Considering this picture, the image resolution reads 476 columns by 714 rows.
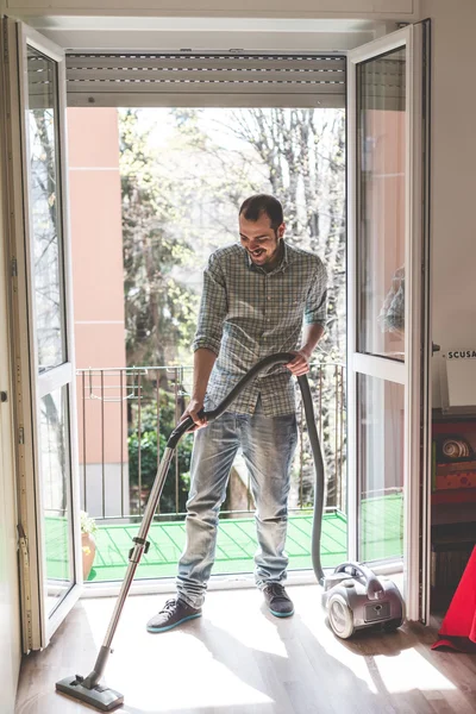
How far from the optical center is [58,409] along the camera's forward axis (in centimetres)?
322

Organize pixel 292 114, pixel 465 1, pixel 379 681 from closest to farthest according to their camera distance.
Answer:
pixel 379 681, pixel 465 1, pixel 292 114

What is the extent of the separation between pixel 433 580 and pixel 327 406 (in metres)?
4.53

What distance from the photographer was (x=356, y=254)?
337 cm

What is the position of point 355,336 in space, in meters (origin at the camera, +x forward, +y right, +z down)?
(3.44, 0.49, -0.09)

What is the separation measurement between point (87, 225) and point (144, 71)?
521 cm

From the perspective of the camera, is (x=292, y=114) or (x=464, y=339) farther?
(x=292, y=114)

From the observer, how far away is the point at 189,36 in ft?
10.2

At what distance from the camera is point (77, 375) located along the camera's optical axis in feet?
24.7

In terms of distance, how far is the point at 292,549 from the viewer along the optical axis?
435 centimetres

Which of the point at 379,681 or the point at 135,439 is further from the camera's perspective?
the point at 135,439

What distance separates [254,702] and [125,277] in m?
6.77

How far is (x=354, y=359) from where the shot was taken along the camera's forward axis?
346cm

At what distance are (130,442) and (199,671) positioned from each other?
6.12m

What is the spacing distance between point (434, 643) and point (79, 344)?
5908 millimetres

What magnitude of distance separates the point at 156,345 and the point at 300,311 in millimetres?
5943

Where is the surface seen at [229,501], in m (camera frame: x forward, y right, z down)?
(8.10, -0.09, 1.41)

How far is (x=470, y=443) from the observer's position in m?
3.47

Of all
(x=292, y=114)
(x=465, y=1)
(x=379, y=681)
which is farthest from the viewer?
(x=292, y=114)

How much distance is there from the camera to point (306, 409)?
2.97m

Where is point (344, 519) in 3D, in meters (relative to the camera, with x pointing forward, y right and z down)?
(5.03, 0.65, 0.99)

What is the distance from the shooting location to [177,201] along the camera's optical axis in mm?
8719
